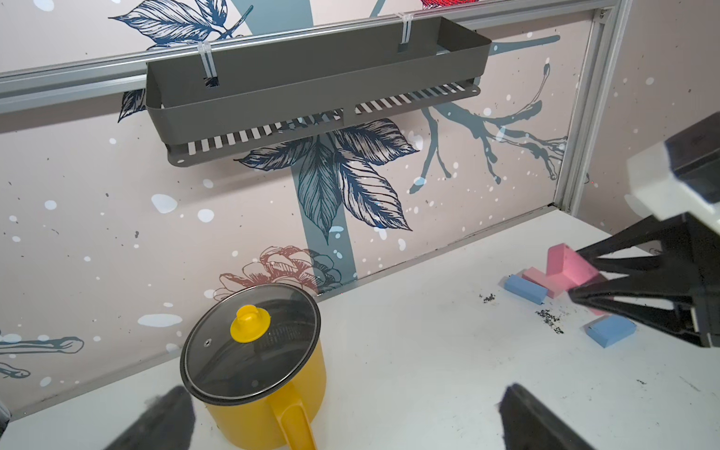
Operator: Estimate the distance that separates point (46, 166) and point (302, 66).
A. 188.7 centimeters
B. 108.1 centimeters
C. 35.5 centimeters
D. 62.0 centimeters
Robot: C.
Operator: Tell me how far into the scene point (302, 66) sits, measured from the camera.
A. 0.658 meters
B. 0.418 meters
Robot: B.
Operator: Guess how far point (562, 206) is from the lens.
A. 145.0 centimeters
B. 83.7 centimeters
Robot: B.
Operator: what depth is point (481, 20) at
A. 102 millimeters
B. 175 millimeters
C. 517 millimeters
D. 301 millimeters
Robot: C.
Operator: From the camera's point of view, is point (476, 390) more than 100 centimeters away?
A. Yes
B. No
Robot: B.
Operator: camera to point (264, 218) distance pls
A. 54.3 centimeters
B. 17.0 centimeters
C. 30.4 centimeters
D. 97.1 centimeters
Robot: A.
